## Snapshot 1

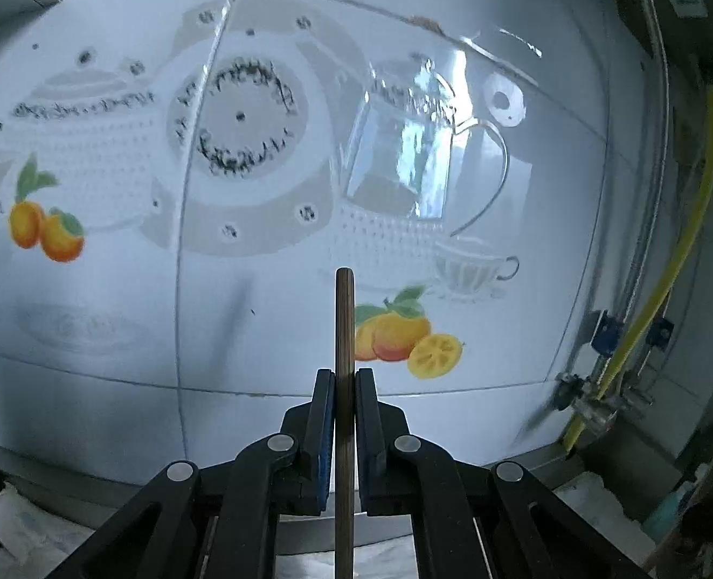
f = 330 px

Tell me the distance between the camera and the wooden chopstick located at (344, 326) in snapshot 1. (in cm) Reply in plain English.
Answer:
Looking through the camera, the wooden chopstick located at (344, 326) in snapshot 1 is about 12.4 centimeters away.
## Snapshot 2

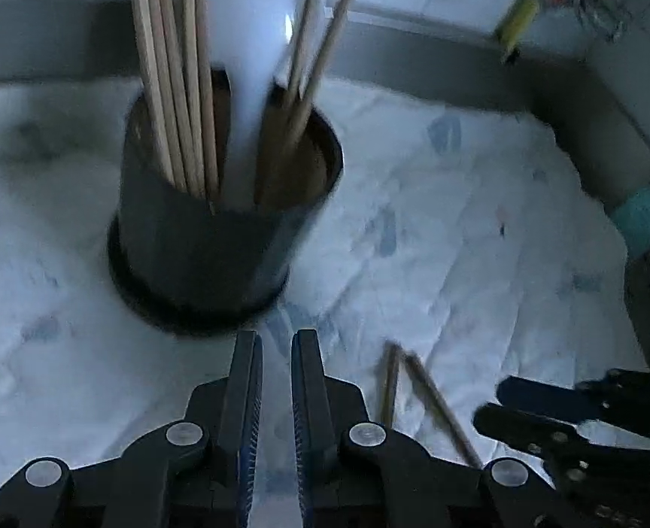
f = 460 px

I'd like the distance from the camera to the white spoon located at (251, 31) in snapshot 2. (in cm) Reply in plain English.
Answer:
Along the camera's viewing axis, the white spoon located at (251, 31) in snapshot 2 is 21.7 centimeters out.
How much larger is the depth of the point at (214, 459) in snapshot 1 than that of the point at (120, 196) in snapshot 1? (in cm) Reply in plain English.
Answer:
Depth-wise, the point at (214, 459) in snapshot 1 exceeds the point at (120, 196) in snapshot 1 by 6.9 centimeters.
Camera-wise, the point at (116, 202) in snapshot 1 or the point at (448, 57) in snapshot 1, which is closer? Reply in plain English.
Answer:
Comparing how far the point at (116, 202) in snapshot 1 and the point at (448, 57) in snapshot 1 are from the camera, the nearer is the point at (116, 202) in snapshot 1.
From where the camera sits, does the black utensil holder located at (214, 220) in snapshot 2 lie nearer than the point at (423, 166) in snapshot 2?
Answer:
Yes
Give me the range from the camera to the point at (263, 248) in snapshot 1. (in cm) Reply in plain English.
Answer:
The z-distance from the camera to the point at (263, 248) in snapshot 1 is 17.4 centimeters.
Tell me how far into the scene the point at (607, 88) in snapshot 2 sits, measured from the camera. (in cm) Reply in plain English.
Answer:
In camera coordinates, the point at (607, 88) in snapshot 2 has a depth of 51.9 centimeters.
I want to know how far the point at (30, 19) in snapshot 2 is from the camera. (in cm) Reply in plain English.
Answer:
As far as I can tell, the point at (30, 19) in snapshot 2 is 21.0 centimeters from the camera.
